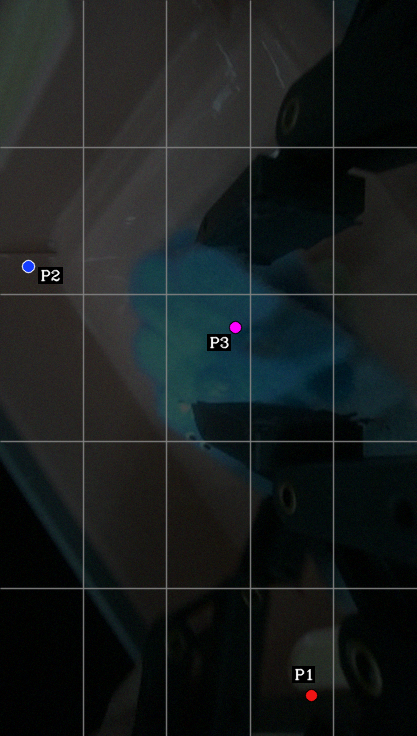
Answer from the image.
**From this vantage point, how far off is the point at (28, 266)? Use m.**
around 0.225 m

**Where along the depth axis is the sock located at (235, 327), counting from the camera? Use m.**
around 0.124 m

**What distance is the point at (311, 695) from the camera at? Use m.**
around 0.141 m

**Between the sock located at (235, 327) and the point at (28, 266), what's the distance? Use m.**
around 0.161 m

